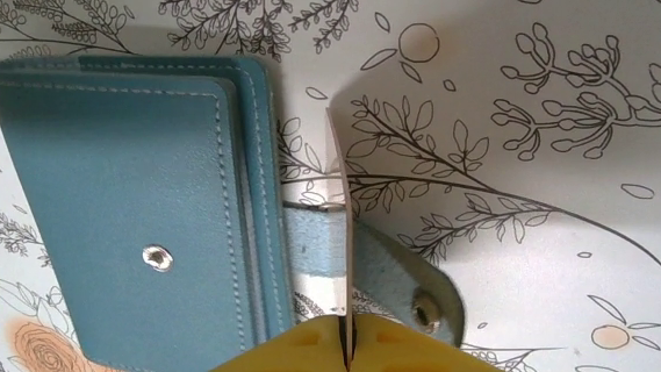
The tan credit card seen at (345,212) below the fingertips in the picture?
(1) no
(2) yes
1
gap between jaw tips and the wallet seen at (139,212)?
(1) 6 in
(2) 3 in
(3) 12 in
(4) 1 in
2
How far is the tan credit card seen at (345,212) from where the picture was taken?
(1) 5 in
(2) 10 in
1
